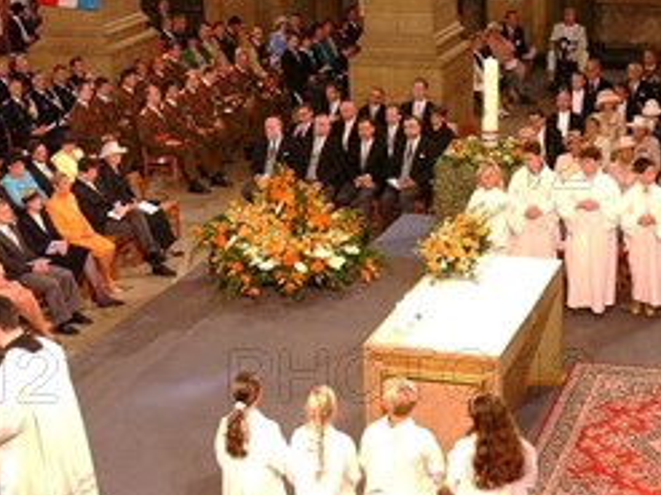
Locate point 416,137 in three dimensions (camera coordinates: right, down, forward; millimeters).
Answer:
(827, -1059, 15122)

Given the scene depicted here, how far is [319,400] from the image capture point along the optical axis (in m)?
7.87

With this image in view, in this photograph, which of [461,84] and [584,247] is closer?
[584,247]

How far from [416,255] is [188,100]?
4.22 metres

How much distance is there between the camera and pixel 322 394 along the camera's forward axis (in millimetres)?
7895

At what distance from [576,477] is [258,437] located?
91.5 inches

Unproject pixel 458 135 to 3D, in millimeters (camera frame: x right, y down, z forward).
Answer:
(1296, -1136, 15788)

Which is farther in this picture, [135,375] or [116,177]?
[116,177]

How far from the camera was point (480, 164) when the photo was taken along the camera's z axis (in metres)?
12.8

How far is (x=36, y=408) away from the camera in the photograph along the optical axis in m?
8.10

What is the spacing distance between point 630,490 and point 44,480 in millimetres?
3435

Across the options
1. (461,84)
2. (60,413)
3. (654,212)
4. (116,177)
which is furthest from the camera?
(461,84)

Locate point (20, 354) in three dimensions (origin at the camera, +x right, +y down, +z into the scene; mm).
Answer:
(-1544, 535, 8058)

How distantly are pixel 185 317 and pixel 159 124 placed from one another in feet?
14.9

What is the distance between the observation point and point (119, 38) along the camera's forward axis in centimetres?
2006

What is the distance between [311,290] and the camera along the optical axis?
12861mm

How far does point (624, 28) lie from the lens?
23823 millimetres

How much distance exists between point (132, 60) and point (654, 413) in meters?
11.6

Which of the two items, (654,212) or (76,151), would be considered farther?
(76,151)

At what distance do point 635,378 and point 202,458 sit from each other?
309 centimetres

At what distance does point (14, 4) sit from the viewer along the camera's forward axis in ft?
77.0

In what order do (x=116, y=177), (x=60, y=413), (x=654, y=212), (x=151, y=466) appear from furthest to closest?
(x=116, y=177)
(x=654, y=212)
(x=151, y=466)
(x=60, y=413)

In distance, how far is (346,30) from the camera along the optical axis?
20782 millimetres
